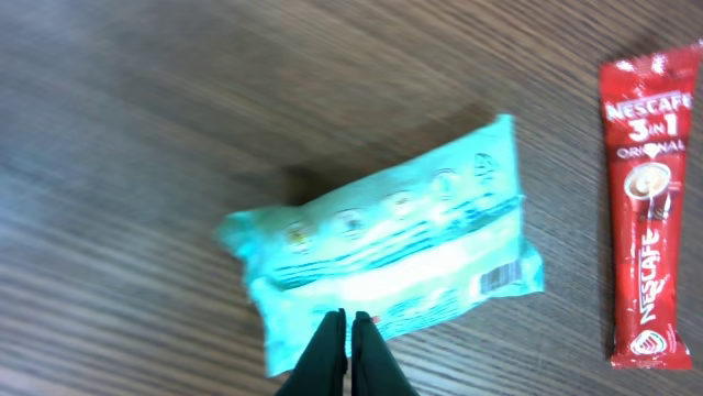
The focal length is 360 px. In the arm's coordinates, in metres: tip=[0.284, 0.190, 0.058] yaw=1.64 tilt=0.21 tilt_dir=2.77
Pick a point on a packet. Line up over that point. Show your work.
Packet: pixel (648, 83)
Going straight down, the gripper lands at: (339, 270)
Error right in the picture ≈ 0.130 m
Error up in the picture ≈ 0.068 m
Picture right, in the arm's axes = (cos(yaw), sin(yaw)) = (cos(1.64), sin(1.64)) = (-0.069, 0.998)
Picture up, in the arm's axes = (-sin(yaw), cos(yaw)) = (-0.998, -0.069)
Move = error right × picture right + error up × picture up = 0.130 × (-0.069, 0.998) + 0.068 × (-0.998, -0.069) = (-0.077, 0.125) m
Target = tip + move = (0.284, 0.190) + (-0.077, 0.125) = (0.207, 0.315) m
Length of the move = √((-0.077)² + 0.125²) = 0.147 m
Lined up to begin with (within 0.02 m)? 0.147 ≥ 0.02, so no
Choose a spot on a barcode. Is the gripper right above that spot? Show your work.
Barcode: pixel (503, 275)
Going straight down, the gripper lands at: (339, 270)
Error right in the picture ≈ 0.068 m
Error up in the picture ≈ -0.009 m
Picture right, in the arm's axes = (cos(yaw), sin(yaw)) = (cos(1.64), sin(1.64)) = (-0.069, 0.998)
Picture up, in the arm's axes = (-sin(yaw), cos(yaw)) = (-0.998, -0.069)
Move = error right × picture right + error up × picture up = 0.068 × (-0.069, 0.998) + (-0.009) × (-0.998, -0.069) = (0.004, 0.068) m
Target = tip + move = (0.284, 0.190) + (0.004, 0.068) = (0.288, 0.258) m
Length of the move = √(0.004² + 0.068²) = 0.068 m
Lined up (within 0.02 m)? 0.068 ≥ 0.02, so no
